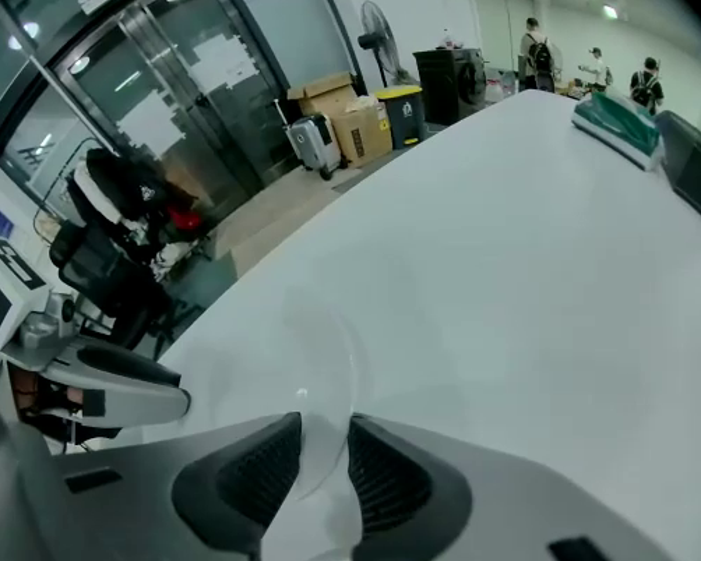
**Question:** Can you tell how far the spot at pixel [196, 226] is from the camera (m)? Reply in plain English.
**Answer:** Around 1.60 metres.

**Question:** Which is the more distant of the spot at pixel [384, 198] and the spot at pixel [267, 179]? Reply in plain English.
**Answer:** That's the spot at pixel [267, 179].

**Question:** Tell me the distance between the camera and the spot at pixel [345, 487]. Measure in m. Reply in plain English.
**Answer:** The spot at pixel [345, 487] sits about 0.08 metres away.

**Question:** What is the depth value of the spot at pixel [298, 198] (m)? Reply in plain English.
**Answer:** The camera is 1.83 metres from the spot at pixel [298, 198].

**Question:** Which is nearest the camera out of the spot at pixel [272, 162] and the spot at pixel [212, 338]? Reply in plain English.
**Answer:** The spot at pixel [212, 338], it seems.

**Question:** distance the spot at pixel [298, 198] and the spot at pixel [267, 179]
Measure in m. Reply in plain English.
**Answer:** Just about 0.75 metres.

